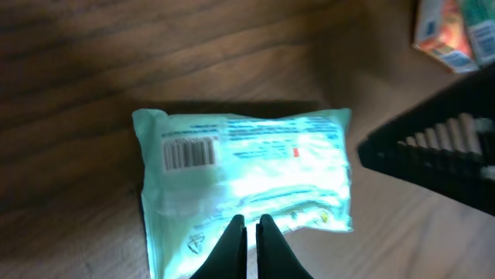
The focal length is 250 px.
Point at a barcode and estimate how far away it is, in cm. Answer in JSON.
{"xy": [189, 152], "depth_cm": 11.5}
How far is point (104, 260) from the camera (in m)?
0.119
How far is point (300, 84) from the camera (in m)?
0.174
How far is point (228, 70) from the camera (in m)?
0.152
